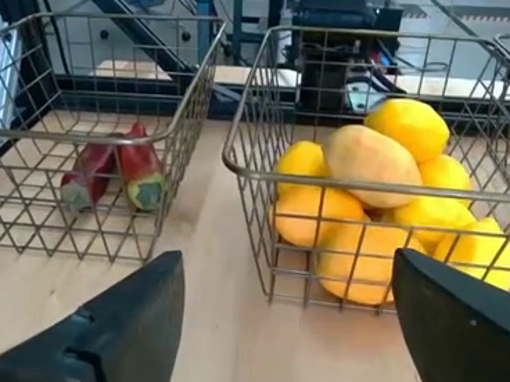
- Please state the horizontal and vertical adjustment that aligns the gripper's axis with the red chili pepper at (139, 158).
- left: 0.105 m, then down: 0.055 m
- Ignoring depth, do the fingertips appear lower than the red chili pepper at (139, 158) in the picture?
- yes
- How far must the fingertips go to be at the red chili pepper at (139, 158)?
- 0.320 m
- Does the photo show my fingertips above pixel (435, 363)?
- yes
